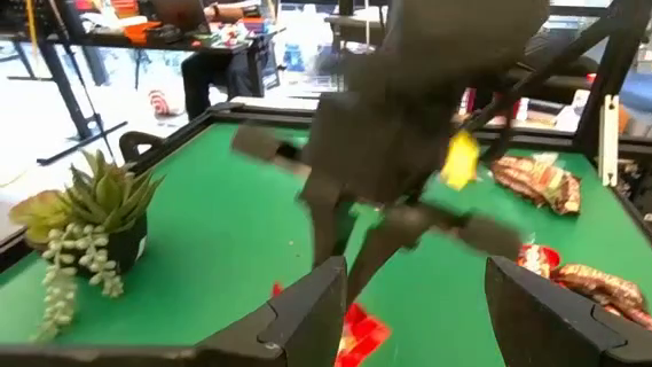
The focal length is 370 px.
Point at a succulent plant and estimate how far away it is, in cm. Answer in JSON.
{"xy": [108, 196], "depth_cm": 34.1}
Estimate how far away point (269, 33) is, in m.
2.068
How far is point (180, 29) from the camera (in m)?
1.910
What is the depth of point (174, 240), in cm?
43.9
